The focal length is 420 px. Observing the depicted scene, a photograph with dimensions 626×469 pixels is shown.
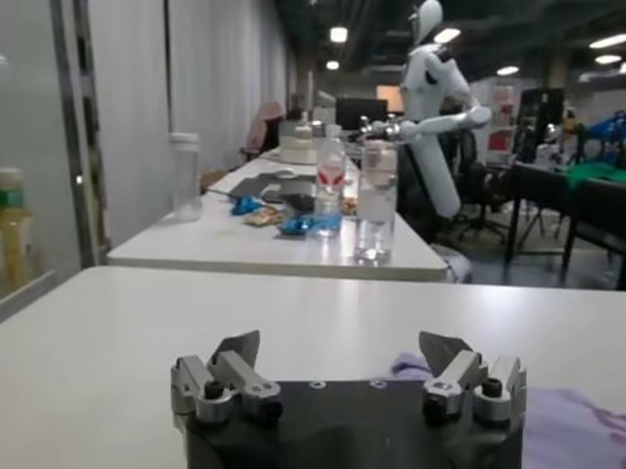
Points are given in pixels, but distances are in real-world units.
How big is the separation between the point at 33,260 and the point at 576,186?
260.0 cm

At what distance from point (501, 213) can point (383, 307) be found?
409.2 centimetres

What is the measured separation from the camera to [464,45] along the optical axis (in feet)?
21.02

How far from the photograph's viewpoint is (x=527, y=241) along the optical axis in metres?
3.73

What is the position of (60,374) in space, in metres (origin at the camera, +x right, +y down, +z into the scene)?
(-0.234, 0.130, 0.386)

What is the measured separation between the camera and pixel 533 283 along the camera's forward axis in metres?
2.84

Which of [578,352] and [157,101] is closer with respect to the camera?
[578,352]

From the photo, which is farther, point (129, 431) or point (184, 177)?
point (184, 177)

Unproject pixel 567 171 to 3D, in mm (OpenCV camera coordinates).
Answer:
(1520, -374, 2489)

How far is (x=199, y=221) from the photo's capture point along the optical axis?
96.1 centimetres

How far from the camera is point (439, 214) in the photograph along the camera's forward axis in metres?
2.33

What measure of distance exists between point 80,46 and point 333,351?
2.084 ft

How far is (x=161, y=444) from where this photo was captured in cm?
31.0

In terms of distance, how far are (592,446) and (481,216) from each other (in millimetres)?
3874

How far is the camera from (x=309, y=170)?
203.5 cm

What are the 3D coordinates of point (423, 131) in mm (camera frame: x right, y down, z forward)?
(535, -493, 2030)

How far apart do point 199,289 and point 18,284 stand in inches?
12.93

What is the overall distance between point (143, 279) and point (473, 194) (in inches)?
140.54

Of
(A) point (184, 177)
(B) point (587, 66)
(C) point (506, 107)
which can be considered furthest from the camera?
(B) point (587, 66)

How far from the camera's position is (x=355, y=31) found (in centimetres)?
621.2

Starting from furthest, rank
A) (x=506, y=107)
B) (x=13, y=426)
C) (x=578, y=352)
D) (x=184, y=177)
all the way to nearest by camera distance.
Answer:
1. (x=506, y=107)
2. (x=184, y=177)
3. (x=578, y=352)
4. (x=13, y=426)

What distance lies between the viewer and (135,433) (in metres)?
0.32

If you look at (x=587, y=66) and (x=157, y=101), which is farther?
(x=587, y=66)
